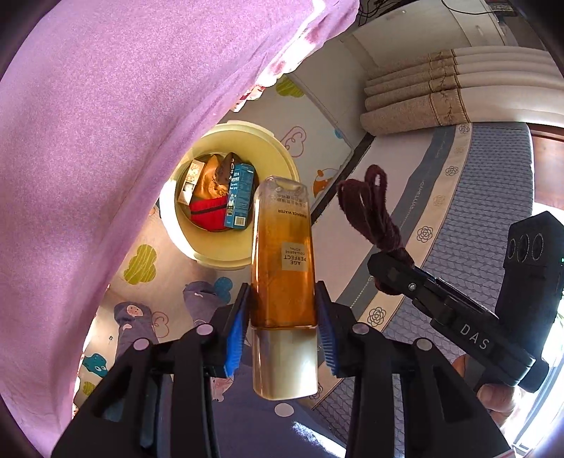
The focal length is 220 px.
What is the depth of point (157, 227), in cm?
57.0
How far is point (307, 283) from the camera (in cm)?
10.7
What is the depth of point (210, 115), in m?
0.233
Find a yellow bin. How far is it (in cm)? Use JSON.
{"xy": [226, 250], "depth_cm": 48.6}
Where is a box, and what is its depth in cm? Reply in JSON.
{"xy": [239, 197], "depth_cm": 56.9}
